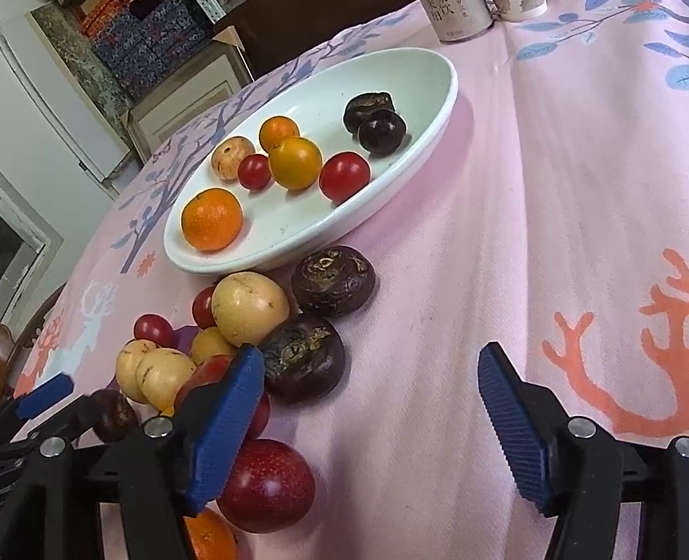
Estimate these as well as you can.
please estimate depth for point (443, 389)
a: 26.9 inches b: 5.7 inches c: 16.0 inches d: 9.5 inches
b
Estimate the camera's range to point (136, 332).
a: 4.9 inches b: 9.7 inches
b
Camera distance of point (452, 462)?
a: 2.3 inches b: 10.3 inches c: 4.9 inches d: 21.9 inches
c
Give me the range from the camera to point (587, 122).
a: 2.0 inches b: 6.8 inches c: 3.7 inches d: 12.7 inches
b
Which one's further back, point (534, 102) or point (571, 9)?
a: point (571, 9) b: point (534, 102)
a
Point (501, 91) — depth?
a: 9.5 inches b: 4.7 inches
a
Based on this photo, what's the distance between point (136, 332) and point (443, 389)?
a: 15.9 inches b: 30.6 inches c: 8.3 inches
c
